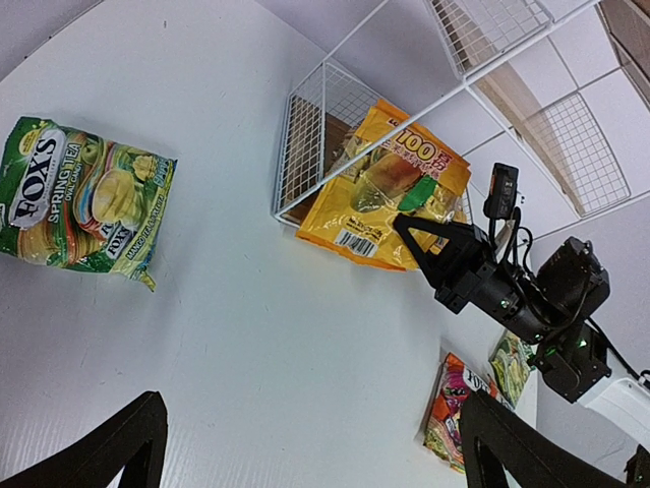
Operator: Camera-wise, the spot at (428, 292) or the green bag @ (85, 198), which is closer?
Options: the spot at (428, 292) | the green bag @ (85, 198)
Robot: the green bag @ (85, 198)
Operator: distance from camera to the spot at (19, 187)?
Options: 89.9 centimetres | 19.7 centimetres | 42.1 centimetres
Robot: 19.7 centimetres
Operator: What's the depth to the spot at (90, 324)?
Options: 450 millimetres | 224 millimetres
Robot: 224 millimetres
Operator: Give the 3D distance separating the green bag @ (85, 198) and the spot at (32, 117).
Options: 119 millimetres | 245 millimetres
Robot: 119 millimetres
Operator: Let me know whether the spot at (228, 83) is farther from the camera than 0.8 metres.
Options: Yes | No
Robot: No
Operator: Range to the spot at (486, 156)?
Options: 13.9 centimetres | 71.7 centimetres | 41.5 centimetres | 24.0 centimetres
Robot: 71.7 centimetres
